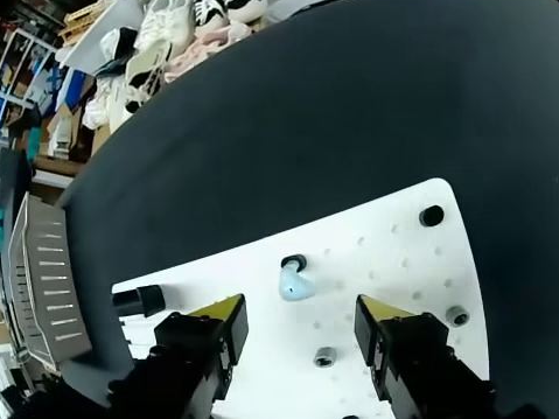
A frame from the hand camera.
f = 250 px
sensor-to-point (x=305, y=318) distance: 5.4 in.
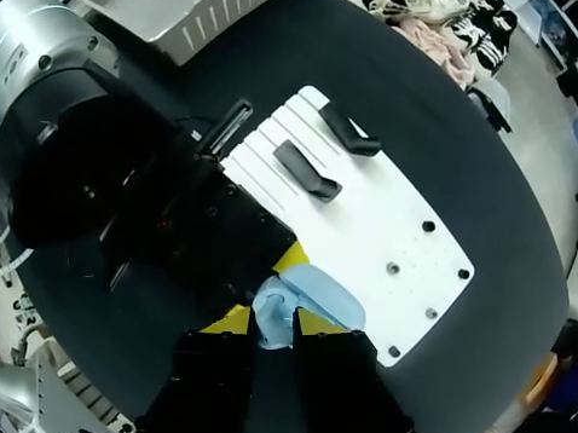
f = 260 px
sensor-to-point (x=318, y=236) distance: 9.8 in.
